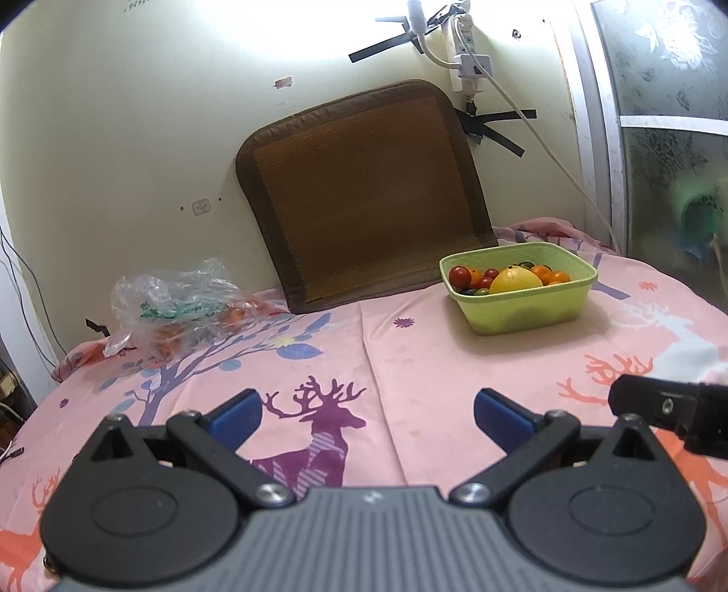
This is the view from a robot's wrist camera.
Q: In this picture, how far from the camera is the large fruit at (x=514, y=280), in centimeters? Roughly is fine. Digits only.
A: 33
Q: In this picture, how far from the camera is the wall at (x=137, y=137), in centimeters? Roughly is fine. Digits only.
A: 46
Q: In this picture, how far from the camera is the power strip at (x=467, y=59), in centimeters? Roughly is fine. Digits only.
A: 41
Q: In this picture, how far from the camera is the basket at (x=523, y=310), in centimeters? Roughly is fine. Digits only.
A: 32
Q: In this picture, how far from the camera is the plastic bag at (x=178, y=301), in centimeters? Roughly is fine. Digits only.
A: 48
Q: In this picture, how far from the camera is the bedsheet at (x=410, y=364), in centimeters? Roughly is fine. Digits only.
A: 34
